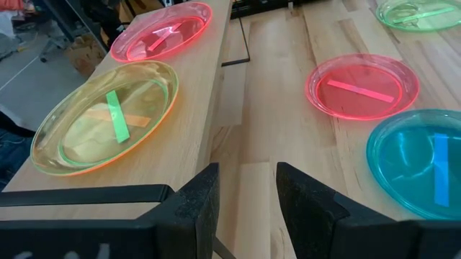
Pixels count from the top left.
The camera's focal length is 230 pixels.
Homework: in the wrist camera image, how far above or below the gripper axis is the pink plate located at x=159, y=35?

up by 2.7 inches

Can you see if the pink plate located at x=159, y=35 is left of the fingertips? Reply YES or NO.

YES

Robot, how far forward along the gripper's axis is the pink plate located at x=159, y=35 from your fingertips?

~11.2 inches

